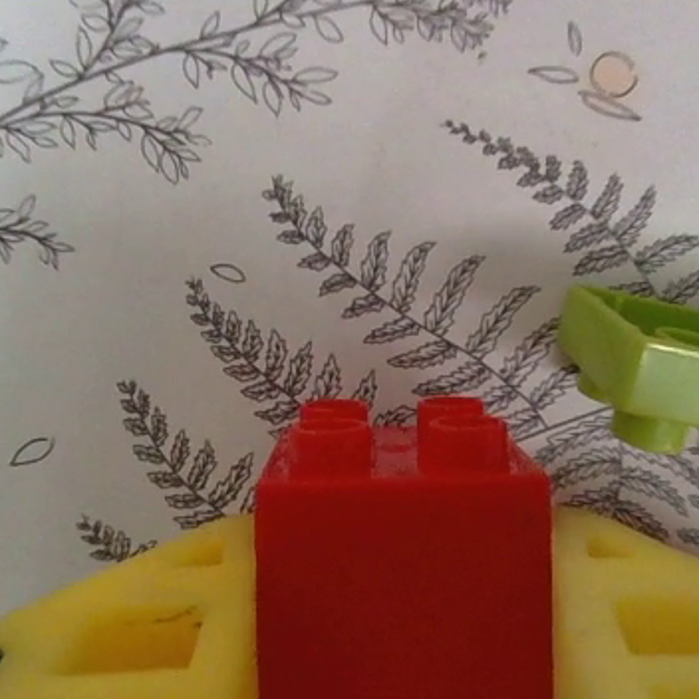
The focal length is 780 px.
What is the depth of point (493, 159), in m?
0.121
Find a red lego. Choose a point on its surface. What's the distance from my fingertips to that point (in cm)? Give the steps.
Where the fingertips would meet: pixel (408, 556), depth ≈ 9.4 cm
Red lego: pixel (402, 539), depth ≈ 8.0 cm
Ahead = object depth - fingertip depth = 8.0 - 9.4 = -1.4 cm
Right of the fingertips ≈ -0.1 cm
Down from the fingertips ≈ -0.7 cm
Distance = √(ahead² + right² + down²) = √((-1.4)² + (-0.1)² + (-0.7)²) = 1.6 cm
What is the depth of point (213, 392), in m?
0.116
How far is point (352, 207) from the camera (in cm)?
11.9
